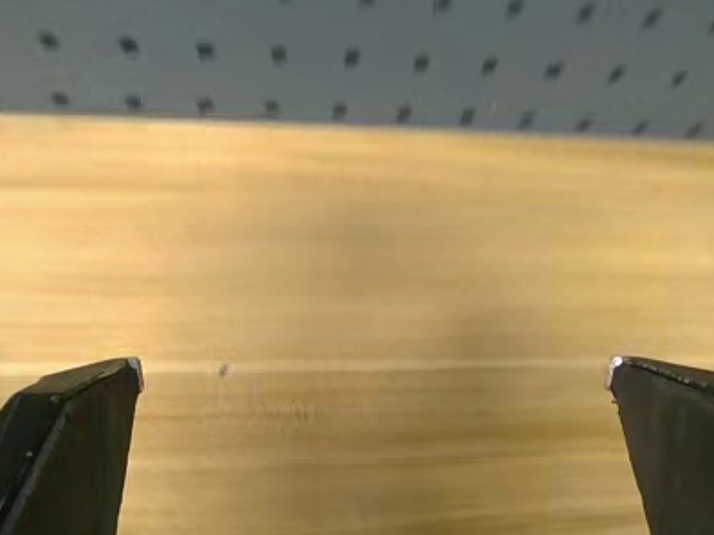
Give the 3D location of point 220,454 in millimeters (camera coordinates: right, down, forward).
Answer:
(-36, 50, 185)

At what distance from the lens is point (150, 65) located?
0.756 feet

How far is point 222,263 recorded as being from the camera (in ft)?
0.722

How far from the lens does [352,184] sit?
249 millimetres

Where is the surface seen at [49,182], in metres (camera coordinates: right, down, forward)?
(-0.100, -0.028, 0.227)

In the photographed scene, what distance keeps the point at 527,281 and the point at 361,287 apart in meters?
0.057

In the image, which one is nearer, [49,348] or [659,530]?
[659,530]

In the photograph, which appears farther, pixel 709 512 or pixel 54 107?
pixel 54 107

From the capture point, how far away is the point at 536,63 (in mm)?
250

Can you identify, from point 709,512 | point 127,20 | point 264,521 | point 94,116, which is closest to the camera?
point 709,512

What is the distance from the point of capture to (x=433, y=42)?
237 millimetres

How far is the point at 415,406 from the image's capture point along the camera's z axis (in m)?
0.202

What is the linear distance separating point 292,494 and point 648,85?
0.193 m

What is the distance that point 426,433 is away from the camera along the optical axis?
198 millimetres

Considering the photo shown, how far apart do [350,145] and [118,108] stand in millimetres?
82

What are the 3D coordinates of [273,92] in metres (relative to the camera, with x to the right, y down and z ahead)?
(-0.029, -0.060, 0.246)

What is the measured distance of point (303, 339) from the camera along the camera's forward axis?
20.9cm

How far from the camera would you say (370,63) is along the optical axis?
24.2 cm

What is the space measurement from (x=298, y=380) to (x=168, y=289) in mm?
49

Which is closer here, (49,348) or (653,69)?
(49,348)

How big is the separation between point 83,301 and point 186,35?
89 millimetres

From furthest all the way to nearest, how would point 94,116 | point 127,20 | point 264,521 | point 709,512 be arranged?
1. point 94,116
2. point 127,20
3. point 264,521
4. point 709,512

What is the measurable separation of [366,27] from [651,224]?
0.125m
